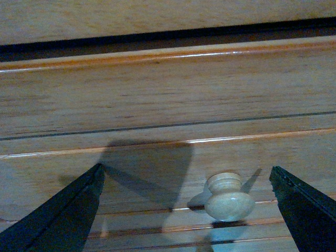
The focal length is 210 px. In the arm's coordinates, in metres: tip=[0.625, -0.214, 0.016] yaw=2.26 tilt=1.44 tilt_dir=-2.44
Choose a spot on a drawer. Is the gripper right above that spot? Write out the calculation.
Drawer: pixel (158, 89)
Going straight down, the gripper lands at: (186, 173)
Offset right in the image ≈ -0.010 m
Offset up in the image ≈ -0.003 m
Image right, in the arm's axes = (cos(yaw), sin(yaw)) = (cos(2.26), sin(2.26)) = (-0.636, 0.772)
Image up, in the arm's axes = (-sin(yaw), cos(yaw)) = (-0.772, -0.636)
Move = offset right * image right + offset up * image up = -0.010 * (-0.636, 0.772) + (-0.003) * (-0.772, -0.636) = (0.009, -0.006) m
Target = tip + move = (0.625, -0.214) + (0.009, -0.006) = (0.634, -0.220) m
Length of the move = sqrt(0.009^2 + (-0.006)^2) = 0.011 m
Lined up (within 0.02 m)? 0.011 < 0.02, so yes
